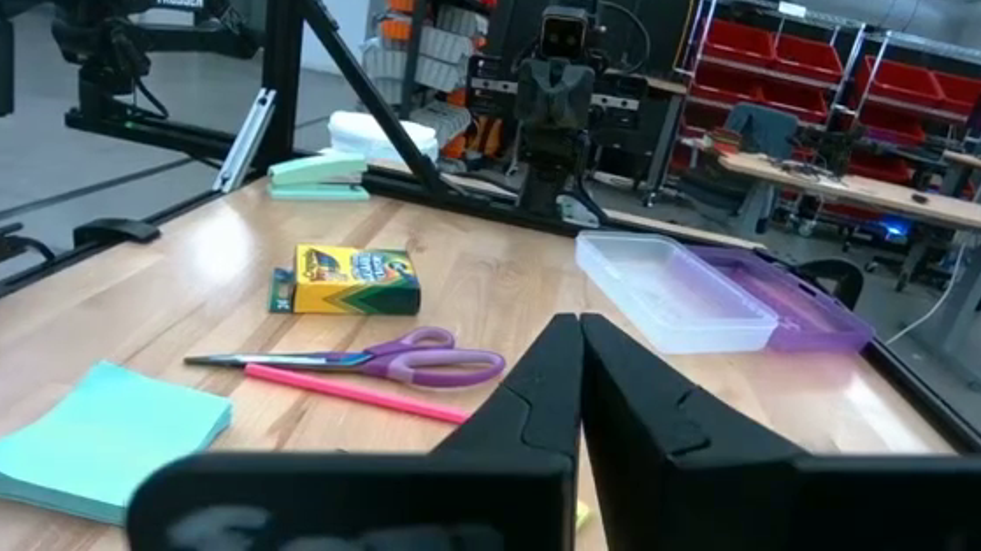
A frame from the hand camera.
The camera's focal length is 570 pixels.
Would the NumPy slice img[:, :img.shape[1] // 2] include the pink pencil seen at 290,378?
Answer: Yes
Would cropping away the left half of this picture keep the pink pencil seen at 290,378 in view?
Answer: No
